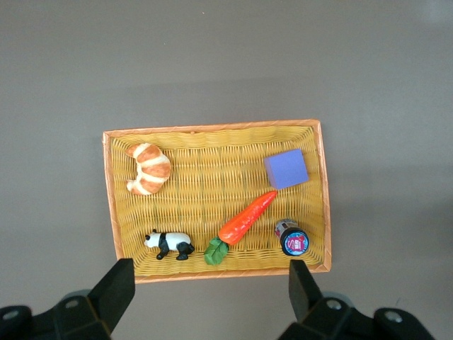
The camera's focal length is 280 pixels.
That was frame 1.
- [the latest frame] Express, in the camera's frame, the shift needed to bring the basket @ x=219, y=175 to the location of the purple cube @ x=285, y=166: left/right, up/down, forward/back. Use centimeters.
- Right: 12.0 centimetres / up: 1.6 centimetres / back: 6.3 centimetres.
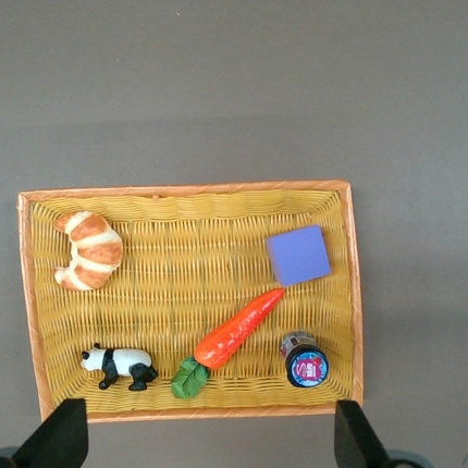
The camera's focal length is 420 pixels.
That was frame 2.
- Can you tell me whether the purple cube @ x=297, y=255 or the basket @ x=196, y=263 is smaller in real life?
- The purple cube.
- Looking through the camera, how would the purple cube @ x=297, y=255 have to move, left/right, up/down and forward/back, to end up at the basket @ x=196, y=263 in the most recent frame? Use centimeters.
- Left: 12.5 centimetres / down: 1.0 centimetres / forward: 6.2 centimetres.
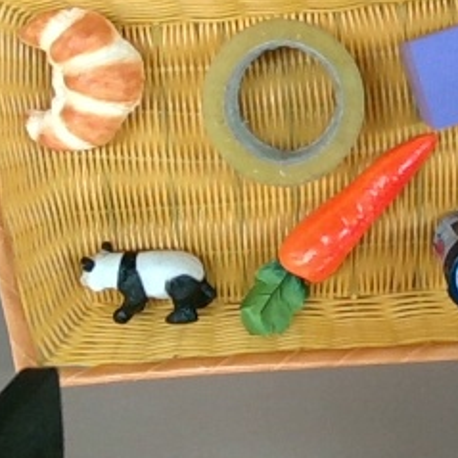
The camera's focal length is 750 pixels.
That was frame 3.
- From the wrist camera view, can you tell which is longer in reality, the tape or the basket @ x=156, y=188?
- The basket.
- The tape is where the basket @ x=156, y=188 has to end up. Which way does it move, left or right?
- Right.
